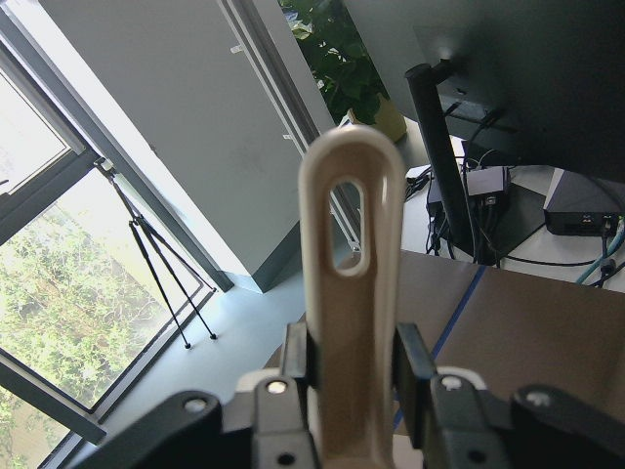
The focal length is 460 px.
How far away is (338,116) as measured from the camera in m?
2.288

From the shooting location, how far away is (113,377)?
2024mm

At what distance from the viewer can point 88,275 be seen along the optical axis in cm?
187.8

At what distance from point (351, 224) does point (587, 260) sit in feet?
1.187

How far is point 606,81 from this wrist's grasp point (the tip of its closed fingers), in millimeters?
481

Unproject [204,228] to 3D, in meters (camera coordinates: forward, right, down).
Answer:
(1.894, -0.478, -0.022)

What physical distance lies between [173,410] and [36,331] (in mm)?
2021

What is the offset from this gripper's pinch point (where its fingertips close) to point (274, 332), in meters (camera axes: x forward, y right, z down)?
(1.710, -0.195, 0.367)

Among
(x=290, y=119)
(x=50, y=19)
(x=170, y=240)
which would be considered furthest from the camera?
(x=170, y=240)

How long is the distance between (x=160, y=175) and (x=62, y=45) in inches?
20.61

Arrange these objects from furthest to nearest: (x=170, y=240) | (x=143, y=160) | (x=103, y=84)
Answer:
(x=170, y=240)
(x=143, y=160)
(x=103, y=84)

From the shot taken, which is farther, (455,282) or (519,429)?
(455,282)

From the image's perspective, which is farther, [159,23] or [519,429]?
[159,23]

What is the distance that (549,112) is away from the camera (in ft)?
1.914

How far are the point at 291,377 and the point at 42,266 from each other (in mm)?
1950

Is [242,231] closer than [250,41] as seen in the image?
No

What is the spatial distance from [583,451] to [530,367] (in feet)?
1.619

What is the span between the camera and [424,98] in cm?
65.1

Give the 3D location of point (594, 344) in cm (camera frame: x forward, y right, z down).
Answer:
(51.9, 31.3, 12.6)

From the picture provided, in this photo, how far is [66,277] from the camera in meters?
1.822

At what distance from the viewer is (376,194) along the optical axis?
0.462 ft

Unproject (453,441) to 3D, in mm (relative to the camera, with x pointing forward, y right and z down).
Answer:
(81, 24, 37)

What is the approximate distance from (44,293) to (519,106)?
5.965 feet

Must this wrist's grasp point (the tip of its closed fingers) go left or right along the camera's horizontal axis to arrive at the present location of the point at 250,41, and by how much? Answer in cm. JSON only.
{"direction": "left", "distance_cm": 9.9}

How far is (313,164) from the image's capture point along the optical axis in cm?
13.1

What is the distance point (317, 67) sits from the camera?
2.183 metres

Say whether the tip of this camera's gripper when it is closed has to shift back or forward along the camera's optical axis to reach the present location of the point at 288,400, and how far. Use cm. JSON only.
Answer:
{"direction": "back", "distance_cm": 5.6}
